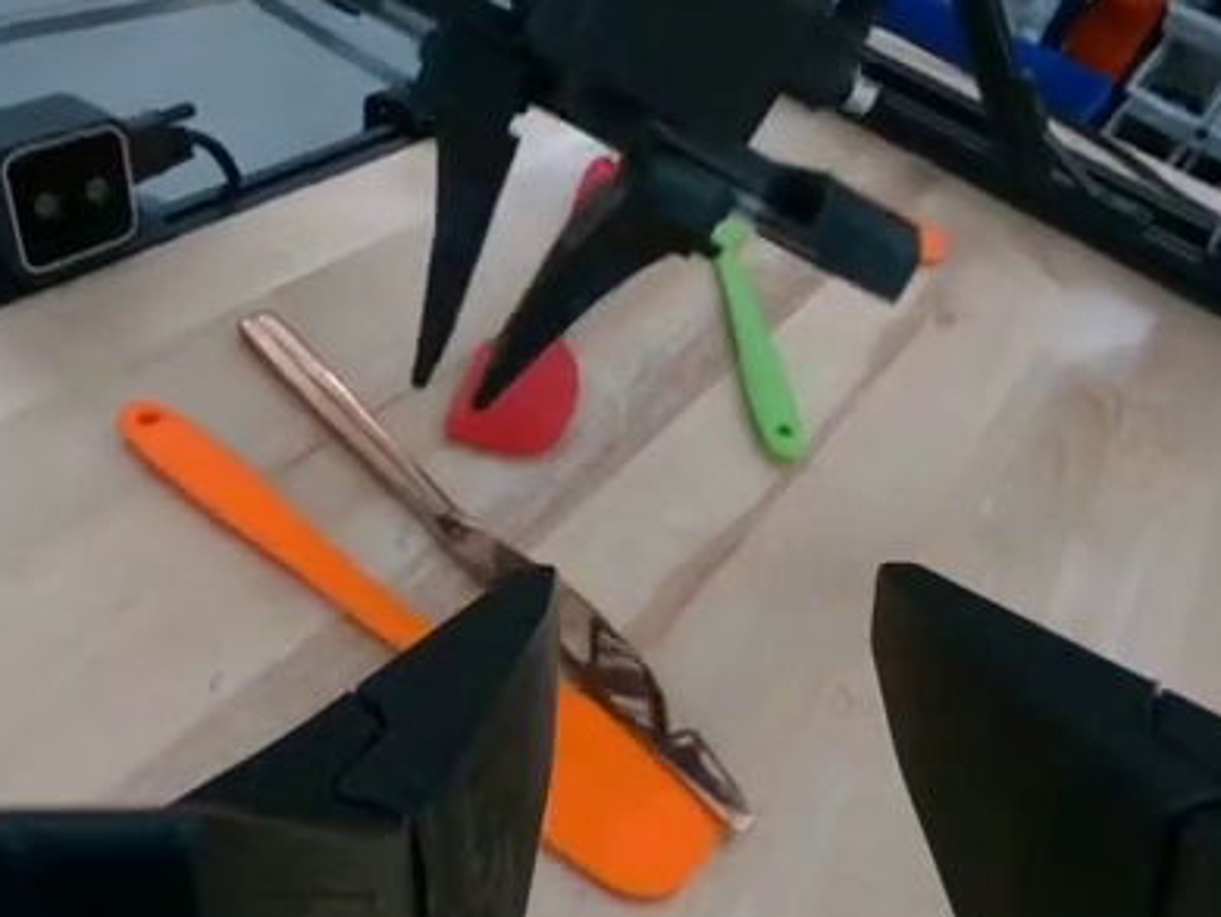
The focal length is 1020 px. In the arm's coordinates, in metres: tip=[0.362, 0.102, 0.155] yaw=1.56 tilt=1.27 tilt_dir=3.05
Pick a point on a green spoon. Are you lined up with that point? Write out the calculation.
Green spoon: at (759, 364)
Spot straight below the gripper: below the picture
Error right in the picture ≈ 0.081 m
Error up in the picture ≈ 0.256 m
Picture right, in the arm's axes = (cos(yaw), sin(yaw)) = (cos(1.56), sin(1.56)) = (0.011, 1.000)
Picture up, in the arm's axes = (-sin(yaw), cos(yaw)) = (-1.000, 0.011)
Move = error right × picture right + error up × picture up = 0.081 × (0.011, 1.000) + 0.256 × (-1.000, 0.011) = (-0.255, 0.084) m
Goal = tip + move = (0.362, 0.102) + (-0.255, 0.084) = (0.107, 0.186) m
Length of the move = √((-0.255)² + 0.084²) = 0.268 m
Lined up (within 0.02 m)? 0.268 ≥ 0.02, so no
